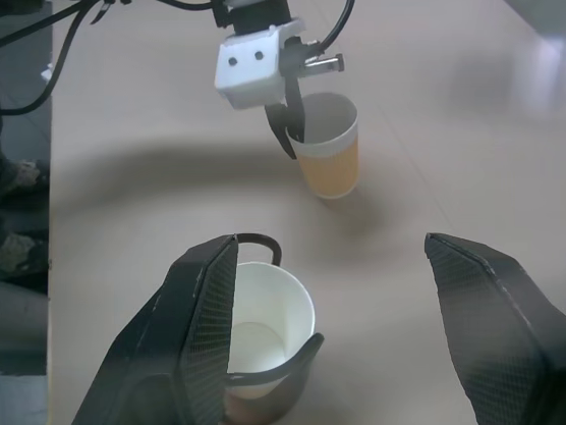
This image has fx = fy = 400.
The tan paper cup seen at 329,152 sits 35.2 cm from the camera.
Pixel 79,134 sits 44.5 cm from the camera.
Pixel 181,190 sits 41.2 cm from the camera.
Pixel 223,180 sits 42.1 cm from the camera.
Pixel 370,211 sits 41.7 cm from the camera.
